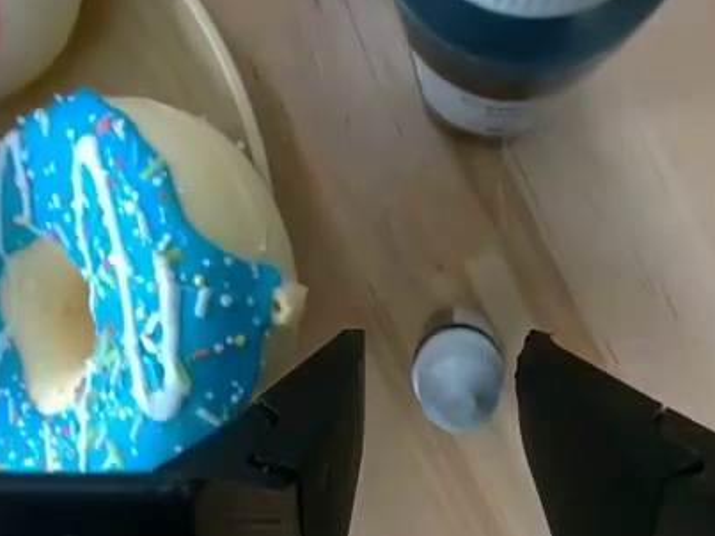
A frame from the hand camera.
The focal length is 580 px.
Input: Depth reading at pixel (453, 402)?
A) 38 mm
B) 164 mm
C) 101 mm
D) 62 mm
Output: C)
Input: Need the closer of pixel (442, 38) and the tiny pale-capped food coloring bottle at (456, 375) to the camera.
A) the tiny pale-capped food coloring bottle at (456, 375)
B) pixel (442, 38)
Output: B)
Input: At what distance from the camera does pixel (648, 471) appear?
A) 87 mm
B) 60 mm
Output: B)
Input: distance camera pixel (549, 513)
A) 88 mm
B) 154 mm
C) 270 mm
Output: A)
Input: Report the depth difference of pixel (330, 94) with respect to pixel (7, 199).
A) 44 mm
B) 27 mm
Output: B)
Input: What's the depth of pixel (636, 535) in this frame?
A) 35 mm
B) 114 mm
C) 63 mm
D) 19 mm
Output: C)
